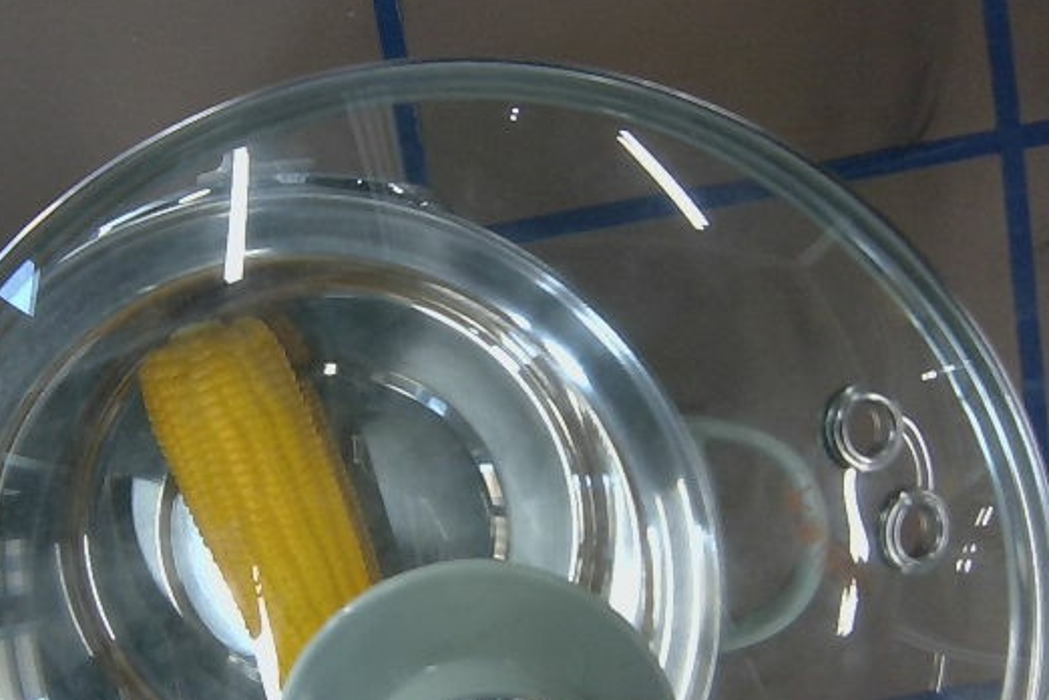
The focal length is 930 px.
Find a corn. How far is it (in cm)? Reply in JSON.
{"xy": [238, 429], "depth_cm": 30.0}
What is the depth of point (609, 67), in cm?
37.6
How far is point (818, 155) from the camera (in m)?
0.38
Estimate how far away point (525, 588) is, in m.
0.16
